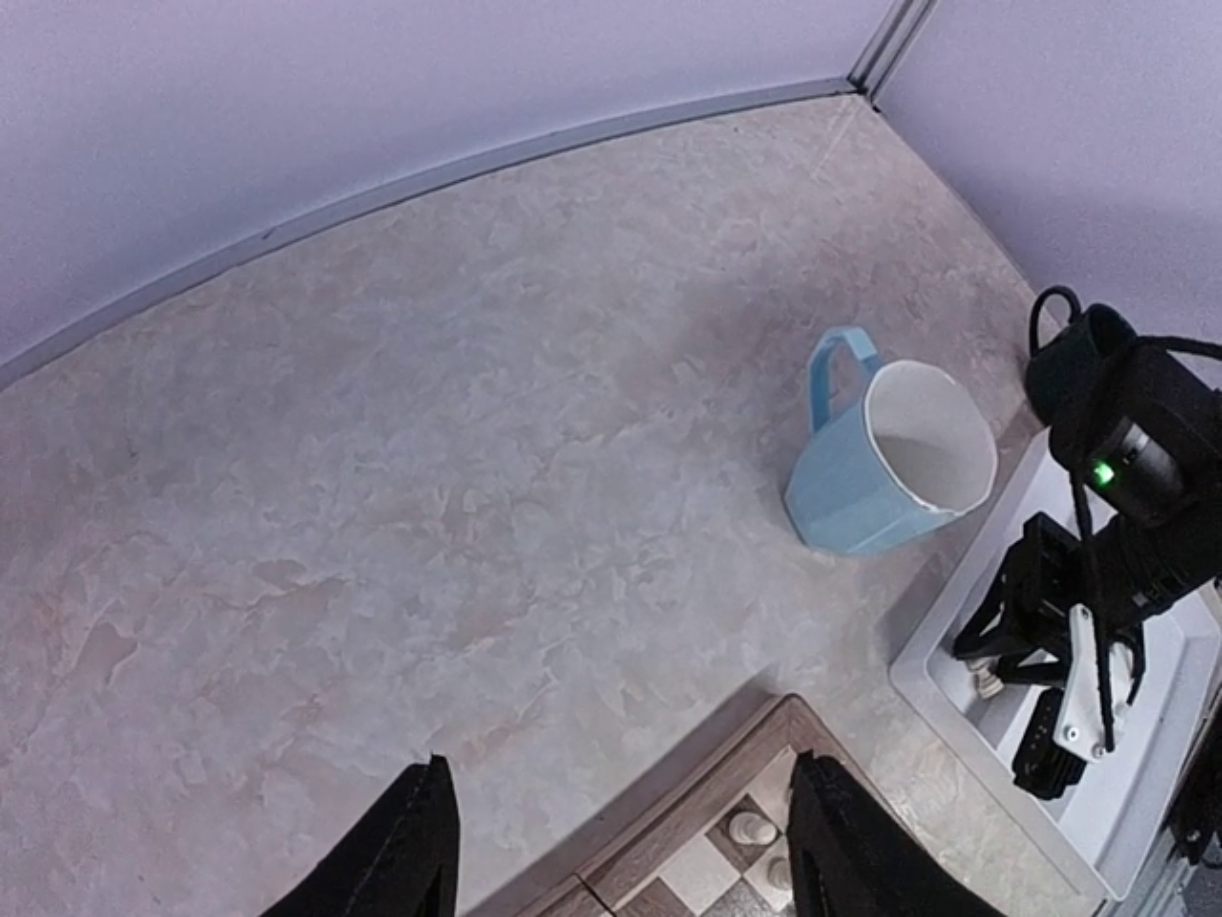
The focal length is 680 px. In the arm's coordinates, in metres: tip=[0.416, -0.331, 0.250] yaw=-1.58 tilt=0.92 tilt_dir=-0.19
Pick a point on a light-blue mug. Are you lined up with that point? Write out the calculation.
Light-blue mug: at (898, 488)
Going straight down, the gripper lands at: (509, 768)
Gap right in the image ≈ 0.161 m
Gap up in the image ≈ 0.114 m
Image right, in the arm's axes = (cos(yaw), sin(yaw)) = (cos(-1.58), sin(-1.58)) = (-0.009, -1.000)
Image up, in the arm's axes = (-sin(yaw), cos(yaw)) = (1.000, -0.009)
Move = gap right · image right + gap up · image up = 0.161 · (-0.009, -1.000) + 0.114 · (1.000, -0.009) = (0.113, -0.162) m
Goal = tip + move = (0.416, -0.331) + (0.113, -0.162) = (0.529, -0.493) m
Distance to move = √(0.113² + (-0.162)²) = 0.198 m
Lined up (within 0.02 m)? 0.198 ≥ 0.02, so no
